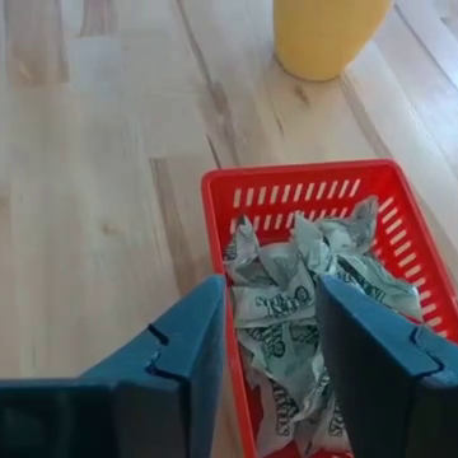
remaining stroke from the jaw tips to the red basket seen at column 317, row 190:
13.1 cm
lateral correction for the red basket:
right
